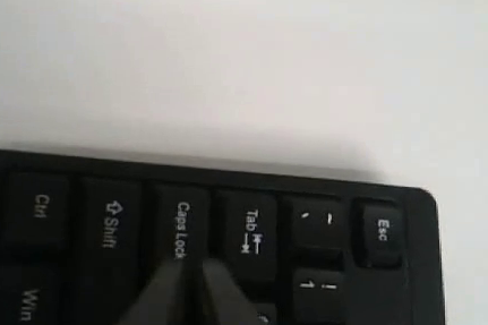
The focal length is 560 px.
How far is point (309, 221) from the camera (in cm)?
15.4
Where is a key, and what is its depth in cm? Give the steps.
Location: (37, 197)
Endpoints: (34, 248), (37, 173)
Span in the image = √((37 - 34)² + (248 - 173)²) = 75 px
Actual span ≈ 2.0 cm
Distance = focal length · actual span / span in the image = 560 · 2.0 / 75 = 14.9 cm
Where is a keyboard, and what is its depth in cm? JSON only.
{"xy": [46, 242], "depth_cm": 14.2}
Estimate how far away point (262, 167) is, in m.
0.178
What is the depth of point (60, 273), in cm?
14.2
